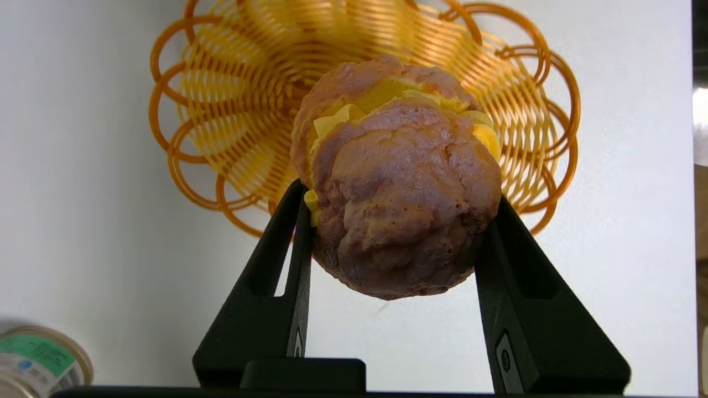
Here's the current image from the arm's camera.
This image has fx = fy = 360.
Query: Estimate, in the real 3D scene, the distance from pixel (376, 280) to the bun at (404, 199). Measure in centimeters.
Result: 2.5 cm.
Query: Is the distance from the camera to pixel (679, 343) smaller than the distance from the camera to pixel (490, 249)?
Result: No.
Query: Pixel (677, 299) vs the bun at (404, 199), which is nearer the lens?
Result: The bun at (404, 199).
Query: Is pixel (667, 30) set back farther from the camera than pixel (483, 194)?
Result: Yes.
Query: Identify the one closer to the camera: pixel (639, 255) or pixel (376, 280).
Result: Pixel (376, 280).
